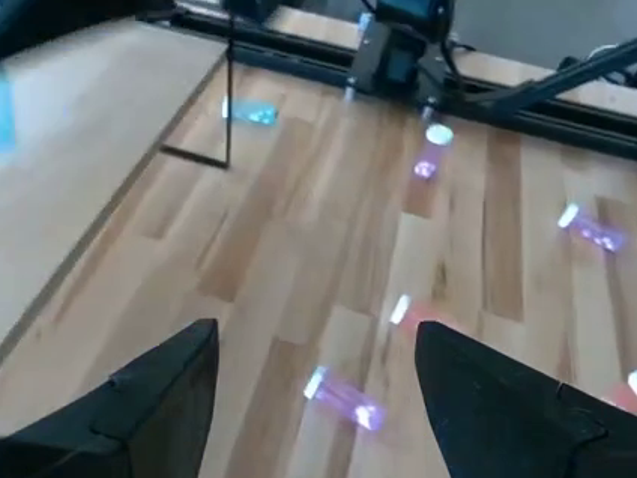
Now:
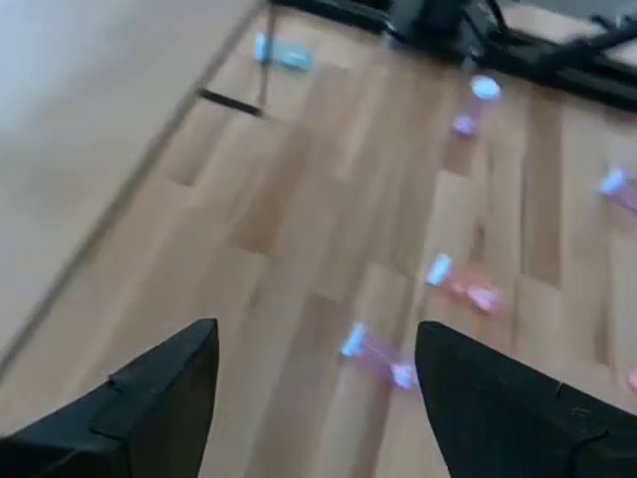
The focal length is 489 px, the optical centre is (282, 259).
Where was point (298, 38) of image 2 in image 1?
[264, 95]
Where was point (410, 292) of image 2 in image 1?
[374, 333]
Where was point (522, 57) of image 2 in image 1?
[478, 103]
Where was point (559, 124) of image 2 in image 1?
[517, 164]
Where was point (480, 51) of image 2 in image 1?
[437, 99]
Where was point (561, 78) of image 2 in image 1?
[517, 121]
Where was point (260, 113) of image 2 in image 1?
[227, 167]
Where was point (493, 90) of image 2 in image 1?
[447, 136]
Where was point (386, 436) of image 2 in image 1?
[350, 477]
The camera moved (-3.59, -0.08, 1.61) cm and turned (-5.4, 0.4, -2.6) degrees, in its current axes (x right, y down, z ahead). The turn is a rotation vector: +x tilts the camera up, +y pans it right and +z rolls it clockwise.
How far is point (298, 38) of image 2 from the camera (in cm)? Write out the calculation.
Match in image 1: (264, 95)
Lens distortion: small
With the camera's turn undone = (264, 95) rotated by (5.4, -0.4, 2.6) degrees = (269, 41)
Parallax in x = 269 − 298 = -29 px
Pixels from centre = 269 − 282 = -13 px
Depth = (focal length × move right − pixels from centre × move ahead) / parallax = (489 × (-3.59) − (-13) × 1.61) / (-29) = (-1755.51 − (-20.93)) / (-29) = -1734.58 / (-29) = 59.8 cm
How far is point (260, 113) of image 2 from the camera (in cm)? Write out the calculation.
Match in image 1: (227, 167)
Lens distortion: small
With the camera's turn undone = (227, 167) rotated by (5.4, -0.4, 2.6) degrees = (228, 116)
Parallax in x = 228 − 260 = -32 px
Pixels from centre = 228 − 282 = -54 px
Depth = (focal length × move right − pixels from centre × move ahead) / parallax = (489 × (-3.59) − (-54) × 1.61) / (-32) = (-1755.51 − (-86.94)) / (-32) = -1668.57 / (-32) = 52.1 cm
